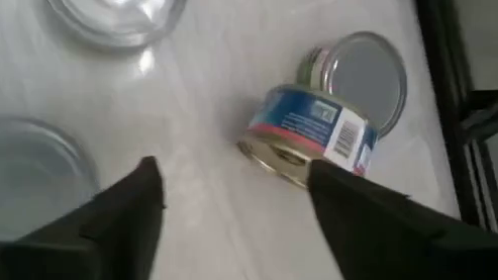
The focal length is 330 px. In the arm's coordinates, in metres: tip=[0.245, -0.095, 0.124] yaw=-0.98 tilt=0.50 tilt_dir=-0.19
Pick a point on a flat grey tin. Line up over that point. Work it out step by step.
Flat grey tin: at (368, 78)
Spot straight below the gripper: (166, 142)
Error right in the image ≈ 0.139 m
Error up in the image ≈ 0.045 m
Image right, in the arm's axes = (cos(yaw), sin(yaw)) = (cos(-0.98), sin(-0.98)) = (0.557, -0.830)
Image up, in the arm's axes = (-sin(yaw), cos(yaw)) = (0.830, 0.557)
Move = error right · image right + error up · image up = 0.139 · (0.557, -0.830) + 0.045 · (0.830, 0.557) = (0.115, -0.090) m
Target = tip + move = (0.245, -0.095) + (0.115, -0.090) = (0.360, -0.185) m
Length of the move = √(0.115² + (-0.090)²) = 0.146 m
Lined up already (within 0.02 m)? 0.146 ≥ 0.02, so no
